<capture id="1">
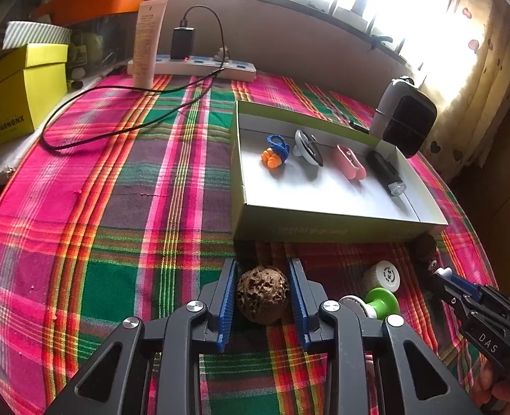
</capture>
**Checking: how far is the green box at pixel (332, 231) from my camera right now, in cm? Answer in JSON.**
{"answer_cm": 14.2}

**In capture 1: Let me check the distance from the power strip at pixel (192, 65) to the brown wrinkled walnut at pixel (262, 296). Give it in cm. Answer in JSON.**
{"answer_cm": 39.4}

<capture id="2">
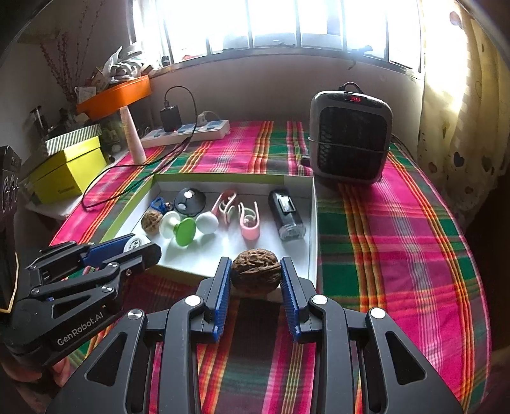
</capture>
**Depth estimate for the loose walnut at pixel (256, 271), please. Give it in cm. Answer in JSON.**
{"answer_cm": 10.2}

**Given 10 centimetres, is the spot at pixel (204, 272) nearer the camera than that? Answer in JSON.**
{"answer": false}

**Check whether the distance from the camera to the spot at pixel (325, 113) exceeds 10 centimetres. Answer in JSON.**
{"answer": true}

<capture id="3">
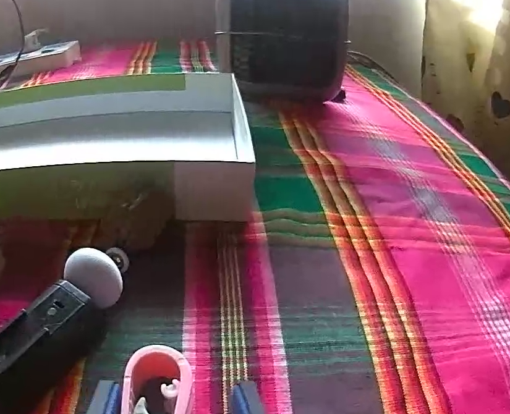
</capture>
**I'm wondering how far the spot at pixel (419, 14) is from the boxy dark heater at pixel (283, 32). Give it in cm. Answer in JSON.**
{"answer_cm": 49.8}

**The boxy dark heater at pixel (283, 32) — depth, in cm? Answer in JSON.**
{"answer_cm": 31.3}

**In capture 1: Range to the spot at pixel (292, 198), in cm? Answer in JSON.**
{"answer_cm": 18.1}

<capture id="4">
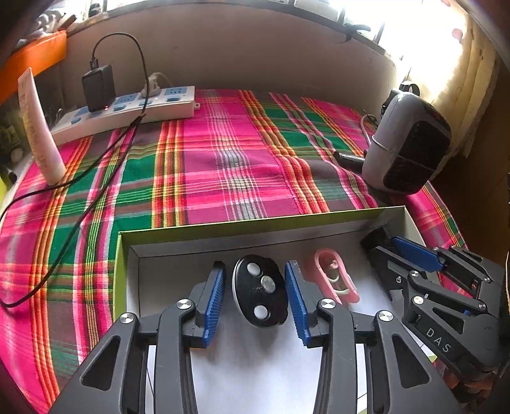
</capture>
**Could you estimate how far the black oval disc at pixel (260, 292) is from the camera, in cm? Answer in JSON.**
{"answer_cm": 10.6}

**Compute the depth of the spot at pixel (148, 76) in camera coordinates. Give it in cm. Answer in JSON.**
{"answer_cm": 29.5}

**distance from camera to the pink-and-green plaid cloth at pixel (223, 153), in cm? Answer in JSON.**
{"answer_cm": 20.0}

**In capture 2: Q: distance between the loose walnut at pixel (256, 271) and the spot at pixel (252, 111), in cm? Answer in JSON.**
{"answer_cm": 57.3}

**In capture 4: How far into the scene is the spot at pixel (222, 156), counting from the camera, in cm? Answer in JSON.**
{"answer_cm": 19.7}

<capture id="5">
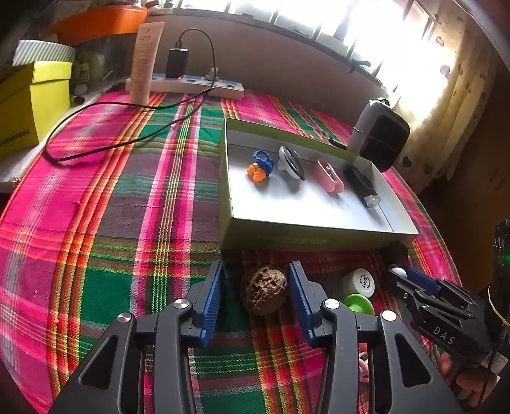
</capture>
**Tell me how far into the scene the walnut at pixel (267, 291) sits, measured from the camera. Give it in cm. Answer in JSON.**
{"answer_cm": 10.9}

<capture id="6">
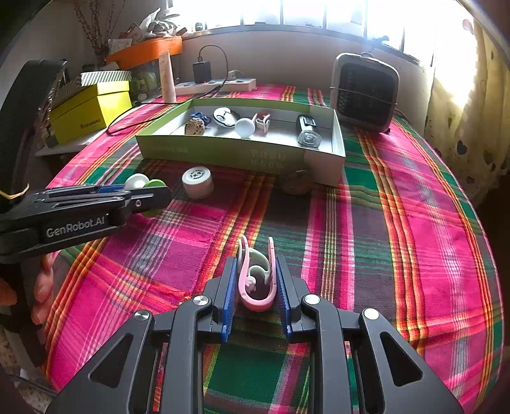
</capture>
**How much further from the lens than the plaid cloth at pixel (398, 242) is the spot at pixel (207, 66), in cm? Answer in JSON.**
{"answer_cm": 30.0}

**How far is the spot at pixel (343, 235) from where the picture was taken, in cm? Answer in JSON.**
{"answer_cm": 14.4}

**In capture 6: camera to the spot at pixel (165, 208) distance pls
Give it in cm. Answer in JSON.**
{"answer_cm": 16.7}

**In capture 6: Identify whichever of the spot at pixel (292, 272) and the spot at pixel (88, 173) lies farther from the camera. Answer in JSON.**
{"answer": "spot at pixel (88, 173)"}

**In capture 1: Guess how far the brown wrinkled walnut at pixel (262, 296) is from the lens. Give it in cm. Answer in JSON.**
{"answer_cm": 9.8}

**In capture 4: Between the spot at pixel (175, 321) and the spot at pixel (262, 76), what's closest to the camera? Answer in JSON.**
{"answer": "spot at pixel (175, 321)"}

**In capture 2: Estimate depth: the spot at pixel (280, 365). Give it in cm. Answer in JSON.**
{"answer_cm": 12.3}

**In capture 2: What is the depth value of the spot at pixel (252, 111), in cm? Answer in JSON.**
{"answer_cm": 55.7}

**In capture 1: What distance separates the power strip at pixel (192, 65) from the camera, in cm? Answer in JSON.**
{"answer_cm": 32.1}

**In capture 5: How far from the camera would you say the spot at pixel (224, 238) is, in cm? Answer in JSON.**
{"answer_cm": 12.6}

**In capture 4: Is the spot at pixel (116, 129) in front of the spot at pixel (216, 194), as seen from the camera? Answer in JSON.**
{"answer": false}

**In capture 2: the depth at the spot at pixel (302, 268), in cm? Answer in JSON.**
{"answer_cm": 18.4}

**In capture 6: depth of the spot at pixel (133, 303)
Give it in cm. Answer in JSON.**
{"answer_cm": 10.8}

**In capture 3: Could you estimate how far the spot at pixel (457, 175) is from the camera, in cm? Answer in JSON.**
{"answer_cm": 29.1}

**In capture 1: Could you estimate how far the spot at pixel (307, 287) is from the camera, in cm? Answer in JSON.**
{"answer_cm": 9.1}

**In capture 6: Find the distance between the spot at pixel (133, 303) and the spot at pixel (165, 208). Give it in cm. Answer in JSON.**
{"answer_cm": 8.9}

